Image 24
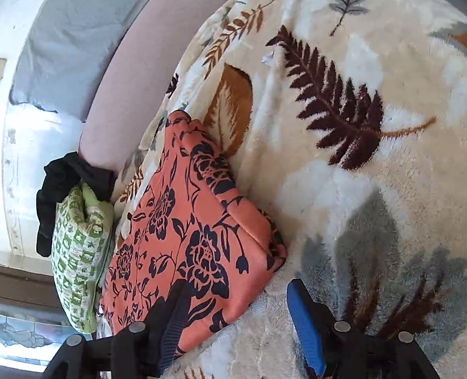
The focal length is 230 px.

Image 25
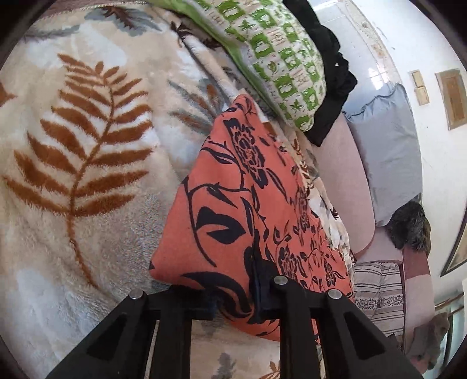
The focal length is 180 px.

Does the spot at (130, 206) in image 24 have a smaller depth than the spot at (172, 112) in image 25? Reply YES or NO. NO
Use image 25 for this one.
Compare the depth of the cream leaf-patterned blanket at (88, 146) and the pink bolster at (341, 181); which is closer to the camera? cream leaf-patterned blanket
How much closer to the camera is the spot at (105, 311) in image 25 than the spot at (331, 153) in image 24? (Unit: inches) 2.9
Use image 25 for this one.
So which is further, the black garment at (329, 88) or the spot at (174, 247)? black garment at (329, 88)
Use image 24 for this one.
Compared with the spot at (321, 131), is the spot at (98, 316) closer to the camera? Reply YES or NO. NO
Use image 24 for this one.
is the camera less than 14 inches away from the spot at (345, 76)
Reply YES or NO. YES
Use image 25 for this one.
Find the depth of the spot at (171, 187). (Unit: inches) 5.2
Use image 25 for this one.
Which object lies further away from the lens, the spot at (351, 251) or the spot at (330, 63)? spot at (351, 251)
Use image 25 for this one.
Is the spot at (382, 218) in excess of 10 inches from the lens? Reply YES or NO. YES
